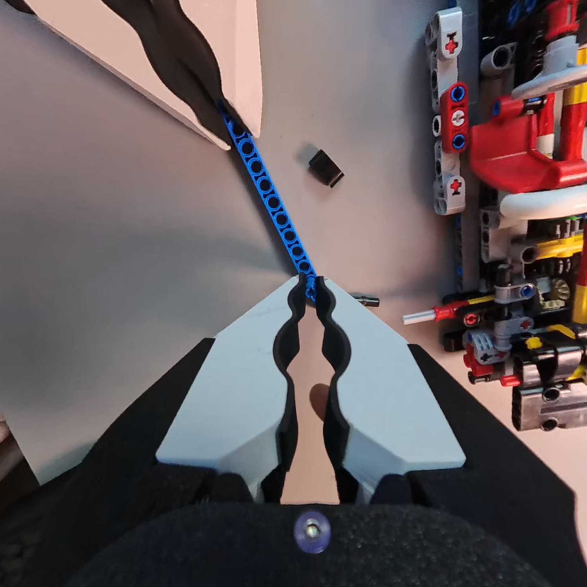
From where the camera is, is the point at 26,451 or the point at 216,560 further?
the point at 26,451

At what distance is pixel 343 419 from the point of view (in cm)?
7.0

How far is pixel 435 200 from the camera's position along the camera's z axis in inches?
5.76

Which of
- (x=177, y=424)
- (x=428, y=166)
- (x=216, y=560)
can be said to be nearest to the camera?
(x=216, y=560)

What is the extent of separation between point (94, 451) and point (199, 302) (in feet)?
0.349

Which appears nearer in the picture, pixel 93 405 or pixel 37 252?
pixel 37 252

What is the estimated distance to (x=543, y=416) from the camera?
5.01 inches

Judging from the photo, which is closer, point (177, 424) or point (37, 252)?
point (177, 424)

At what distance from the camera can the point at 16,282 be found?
0.169 metres

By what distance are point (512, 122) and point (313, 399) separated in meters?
0.160

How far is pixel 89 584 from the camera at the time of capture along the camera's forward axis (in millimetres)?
44

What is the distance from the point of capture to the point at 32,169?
15.2 centimetres

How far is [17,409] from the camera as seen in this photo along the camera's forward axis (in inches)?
7.61

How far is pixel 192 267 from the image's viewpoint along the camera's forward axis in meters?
0.163

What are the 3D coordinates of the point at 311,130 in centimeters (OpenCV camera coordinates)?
(0.9, -7.0, 14.2)

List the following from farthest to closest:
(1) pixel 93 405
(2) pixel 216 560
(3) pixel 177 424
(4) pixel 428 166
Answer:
1. (1) pixel 93 405
2. (4) pixel 428 166
3. (3) pixel 177 424
4. (2) pixel 216 560

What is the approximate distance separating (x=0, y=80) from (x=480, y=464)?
21.3cm

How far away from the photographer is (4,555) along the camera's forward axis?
0.205 metres

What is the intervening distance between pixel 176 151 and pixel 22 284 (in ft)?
0.343

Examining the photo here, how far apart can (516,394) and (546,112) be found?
4.56 inches

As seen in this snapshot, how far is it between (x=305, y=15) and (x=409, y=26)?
0.136 feet

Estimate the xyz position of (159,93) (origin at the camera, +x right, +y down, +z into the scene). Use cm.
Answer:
(-4.4, -6.6, 11.2)

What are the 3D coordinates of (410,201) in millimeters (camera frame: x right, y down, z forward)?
(56, -43, 148)
